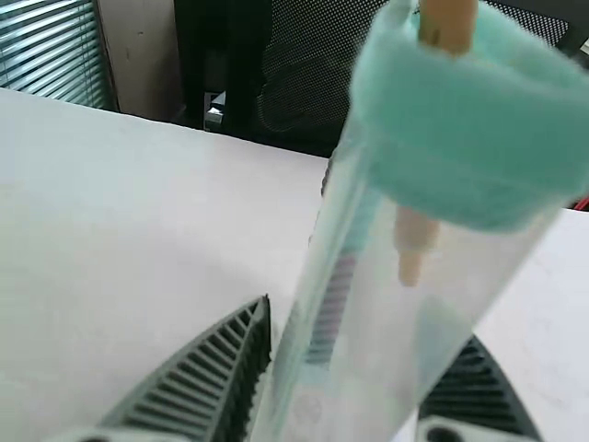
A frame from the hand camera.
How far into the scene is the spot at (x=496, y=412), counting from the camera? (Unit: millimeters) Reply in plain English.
Around 86 millimeters.
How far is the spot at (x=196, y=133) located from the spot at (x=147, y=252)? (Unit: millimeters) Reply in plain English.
They're about 188 millimeters apart.
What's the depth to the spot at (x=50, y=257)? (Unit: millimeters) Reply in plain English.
That's 286 millimeters.
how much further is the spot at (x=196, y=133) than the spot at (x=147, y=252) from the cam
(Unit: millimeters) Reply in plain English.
The spot at (x=196, y=133) is 146 millimeters farther back.
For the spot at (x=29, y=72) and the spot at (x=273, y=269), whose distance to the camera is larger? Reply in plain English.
The spot at (x=29, y=72) is more distant.
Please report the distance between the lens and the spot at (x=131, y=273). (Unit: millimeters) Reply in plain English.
Its depth is about 288 millimeters.
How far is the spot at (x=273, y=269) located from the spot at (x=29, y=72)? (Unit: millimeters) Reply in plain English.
Close to 708 millimeters.
